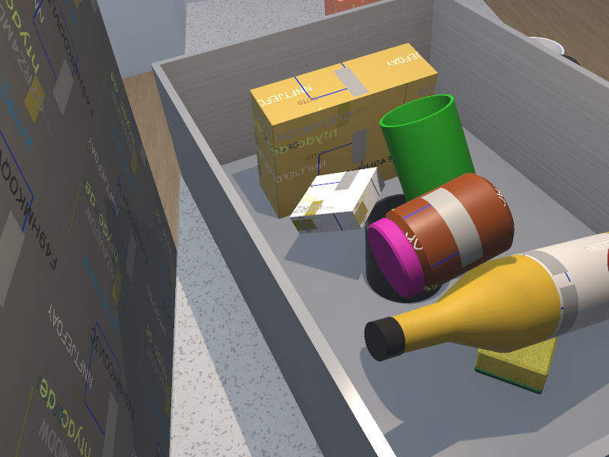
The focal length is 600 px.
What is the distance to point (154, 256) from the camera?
144.7cm

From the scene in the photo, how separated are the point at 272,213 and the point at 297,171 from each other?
0.081 meters

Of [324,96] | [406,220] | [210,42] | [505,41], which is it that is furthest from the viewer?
[210,42]

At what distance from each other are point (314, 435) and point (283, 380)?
0.228ft

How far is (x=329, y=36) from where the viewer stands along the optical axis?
2.560 ft

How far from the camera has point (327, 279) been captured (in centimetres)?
66.1

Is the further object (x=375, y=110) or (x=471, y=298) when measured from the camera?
(x=375, y=110)

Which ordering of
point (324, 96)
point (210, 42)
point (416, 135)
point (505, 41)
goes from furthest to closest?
point (210, 42) > point (505, 41) > point (324, 96) > point (416, 135)

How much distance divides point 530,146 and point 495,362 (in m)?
0.312

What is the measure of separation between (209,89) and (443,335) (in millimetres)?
455

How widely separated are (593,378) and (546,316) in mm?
126

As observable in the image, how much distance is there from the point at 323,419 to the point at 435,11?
0.598 metres

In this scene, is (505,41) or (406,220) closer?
(406,220)

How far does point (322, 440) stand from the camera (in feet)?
1.621

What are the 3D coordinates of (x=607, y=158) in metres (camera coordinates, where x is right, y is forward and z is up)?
(0.317, 0.626, 0.073)

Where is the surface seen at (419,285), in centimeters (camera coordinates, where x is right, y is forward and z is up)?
(8.9, 46.3, -4.4)

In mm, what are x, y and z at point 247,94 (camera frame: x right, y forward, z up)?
(-75, 781, 176)

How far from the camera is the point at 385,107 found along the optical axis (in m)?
0.676

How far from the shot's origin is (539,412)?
526mm

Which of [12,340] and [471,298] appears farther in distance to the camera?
[12,340]

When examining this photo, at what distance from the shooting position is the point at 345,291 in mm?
647

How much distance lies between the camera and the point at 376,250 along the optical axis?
0.498 meters

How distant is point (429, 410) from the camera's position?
536 millimetres
